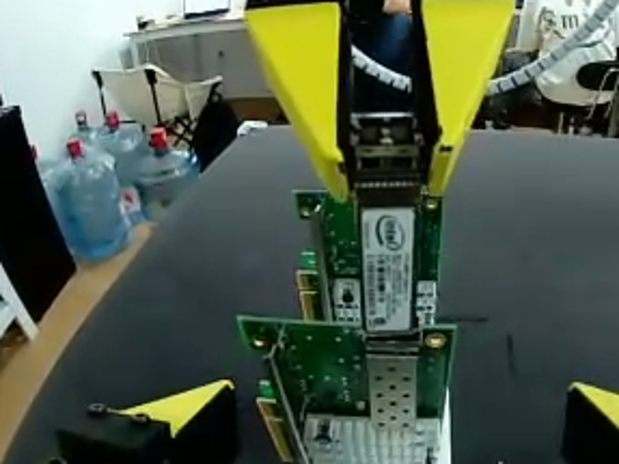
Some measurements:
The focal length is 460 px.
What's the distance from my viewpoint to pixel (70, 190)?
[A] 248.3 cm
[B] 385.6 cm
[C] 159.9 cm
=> C
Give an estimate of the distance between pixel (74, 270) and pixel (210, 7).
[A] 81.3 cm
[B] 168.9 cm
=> B
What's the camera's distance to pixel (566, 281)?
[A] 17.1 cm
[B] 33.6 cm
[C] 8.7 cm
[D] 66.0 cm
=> B
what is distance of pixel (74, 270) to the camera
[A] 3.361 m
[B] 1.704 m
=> B
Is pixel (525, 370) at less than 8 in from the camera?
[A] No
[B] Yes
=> A
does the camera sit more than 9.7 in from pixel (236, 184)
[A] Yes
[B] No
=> A
